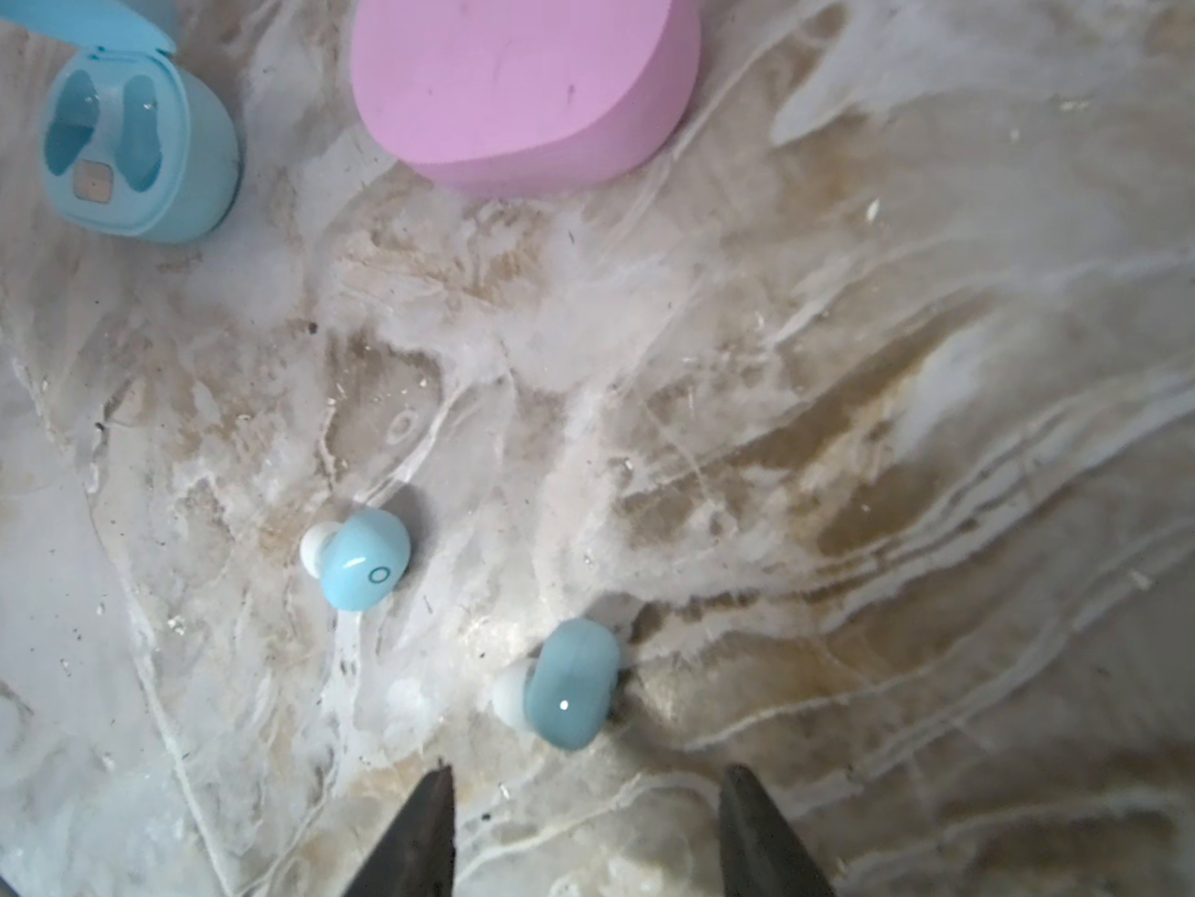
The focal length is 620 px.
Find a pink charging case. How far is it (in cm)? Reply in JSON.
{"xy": [520, 52], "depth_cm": 9.2}
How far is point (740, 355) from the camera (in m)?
0.106
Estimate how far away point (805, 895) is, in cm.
6.8
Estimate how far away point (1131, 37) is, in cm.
8.4
